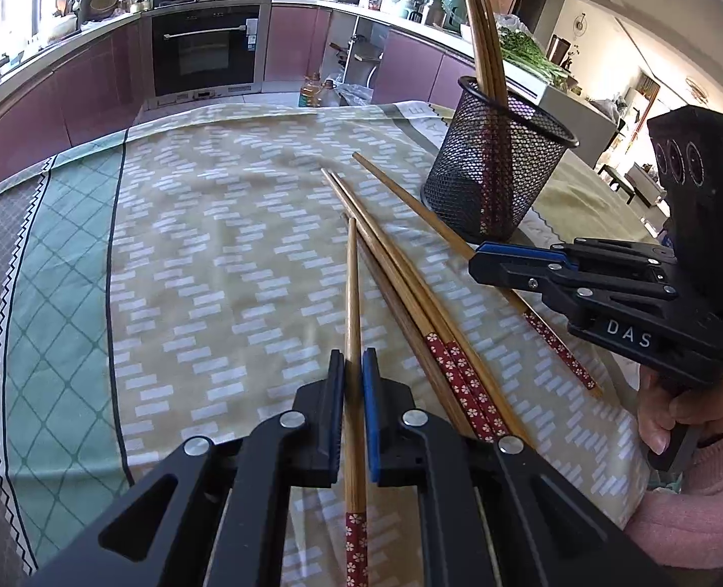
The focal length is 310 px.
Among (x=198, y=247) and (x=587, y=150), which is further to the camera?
(x=587, y=150)

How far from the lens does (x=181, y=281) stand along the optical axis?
141mm

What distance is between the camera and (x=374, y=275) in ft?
0.559

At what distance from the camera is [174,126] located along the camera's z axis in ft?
0.684

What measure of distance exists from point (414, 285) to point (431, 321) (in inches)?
0.89

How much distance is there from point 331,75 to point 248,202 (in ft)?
6.414

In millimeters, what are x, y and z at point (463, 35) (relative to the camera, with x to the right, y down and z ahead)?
(382, -924, 788)

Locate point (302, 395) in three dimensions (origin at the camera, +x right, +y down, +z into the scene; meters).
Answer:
(-0.019, 0.033, 0.096)

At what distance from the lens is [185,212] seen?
167 millimetres

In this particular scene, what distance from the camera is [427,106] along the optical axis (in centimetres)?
32.9

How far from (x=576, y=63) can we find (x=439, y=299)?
216.06 inches

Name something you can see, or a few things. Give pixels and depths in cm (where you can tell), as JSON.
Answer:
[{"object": "tablecloth", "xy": [197, 256], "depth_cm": 15.1}, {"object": "oven", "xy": [207, 49], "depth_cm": 142.8}, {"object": "mesh cup", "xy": [495, 175]}]

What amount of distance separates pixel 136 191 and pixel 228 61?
7.345 feet

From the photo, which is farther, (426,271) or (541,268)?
(426,271)

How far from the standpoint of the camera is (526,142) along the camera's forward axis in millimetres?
143

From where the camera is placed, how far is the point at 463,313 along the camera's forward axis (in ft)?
0.557

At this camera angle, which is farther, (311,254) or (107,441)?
(311,254)

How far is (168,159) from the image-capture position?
192mm
